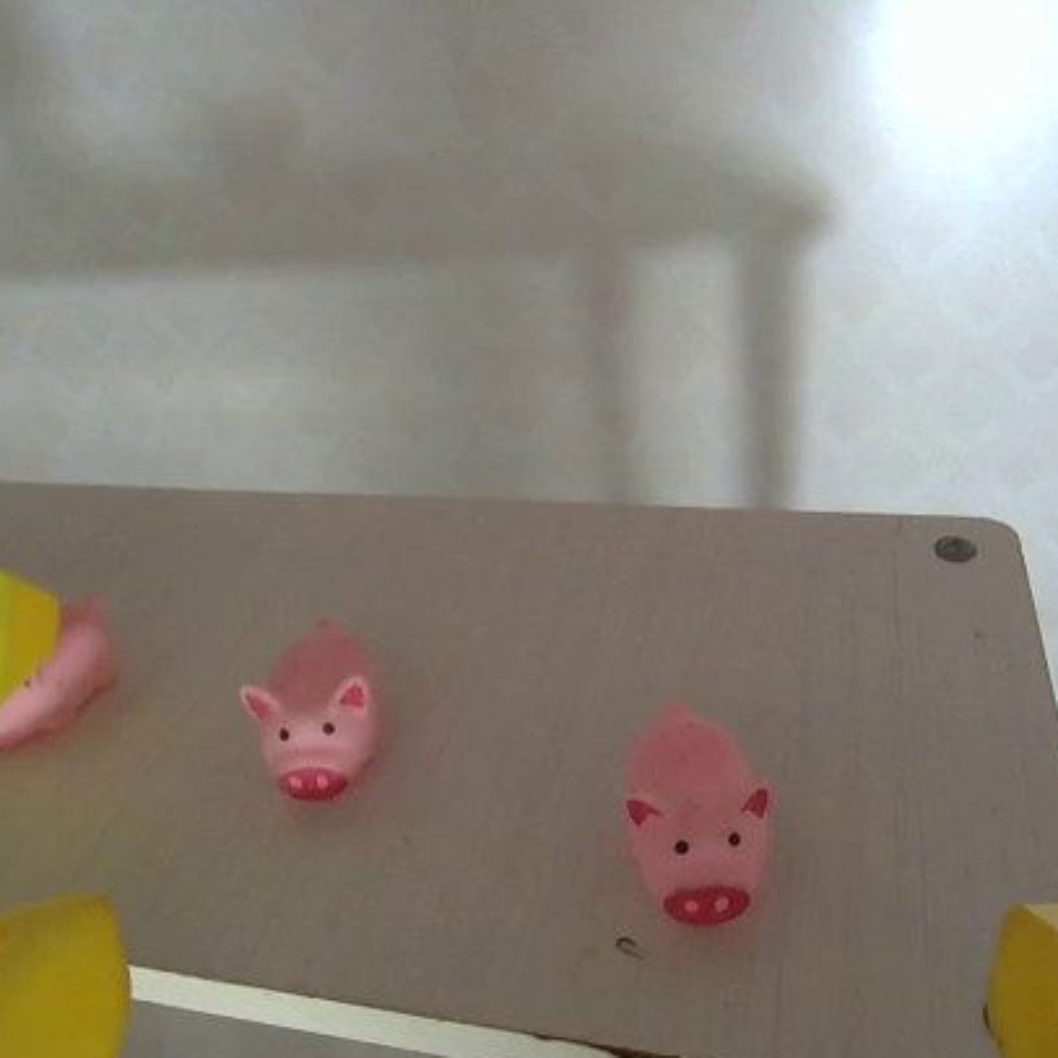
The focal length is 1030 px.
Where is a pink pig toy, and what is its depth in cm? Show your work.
Position in the image: (697, 809)
Edge pixels: (697, 718), (697, 924)
Apparent size = 924 - 718 = 206 px
Physical size: about 4.5 cm
Distance = focal length * physical size / apparent size = 1030 * 4.5 / 206 = 22.5 cm
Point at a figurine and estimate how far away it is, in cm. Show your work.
Position in the image: (79, 669)
Edge pixels: (8, 747), (106, 622)
Apparent size = sqrt((106 - 8)^2 + (747 - 622)^2) = 159 px
Physical size: about 4.4 cm
Distance = focal length * physical size / apparent size = 1030 * 4.4 / 159 = 28.5 cm
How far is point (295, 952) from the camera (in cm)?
22.8
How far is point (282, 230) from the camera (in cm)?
56.0
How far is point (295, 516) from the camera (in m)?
0.38
